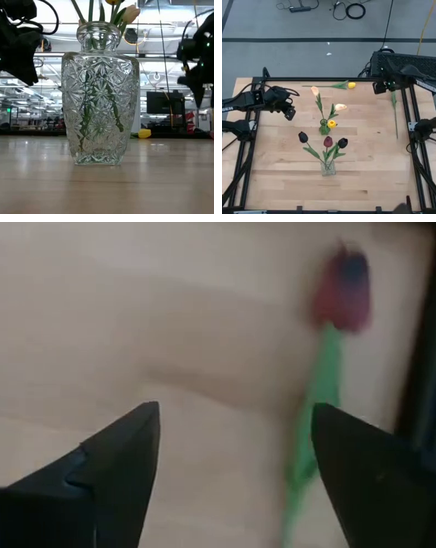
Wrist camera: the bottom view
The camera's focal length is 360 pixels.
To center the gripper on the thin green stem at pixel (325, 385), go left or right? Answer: Right
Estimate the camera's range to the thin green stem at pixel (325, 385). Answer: Roughly 21 cm
